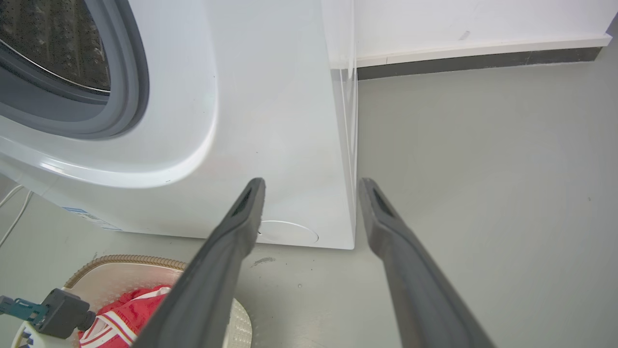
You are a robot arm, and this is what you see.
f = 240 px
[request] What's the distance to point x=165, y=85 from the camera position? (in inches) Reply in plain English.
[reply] Looking through the camera, point x=165, y=85 is about 8.4 inches away.
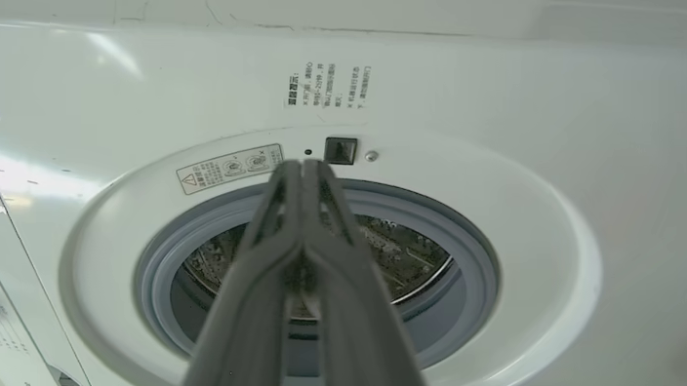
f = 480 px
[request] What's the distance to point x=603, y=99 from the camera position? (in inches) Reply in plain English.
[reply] Looking through the camera, point x=603, y=99 is about 11.9 inches away.
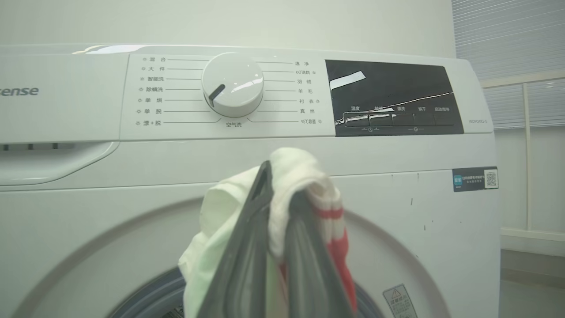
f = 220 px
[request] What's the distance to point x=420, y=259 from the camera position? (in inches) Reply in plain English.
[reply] Looking through the camera, point x=420, y=259 is about 8.6 inches away.
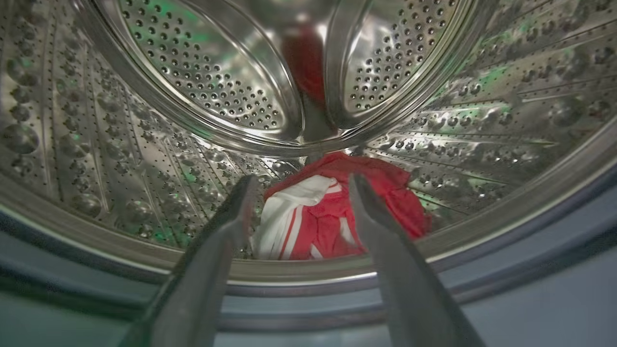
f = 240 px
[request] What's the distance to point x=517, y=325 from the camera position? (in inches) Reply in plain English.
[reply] Looking through the camera, point x=517, y=325 is about 4.6 inches away.
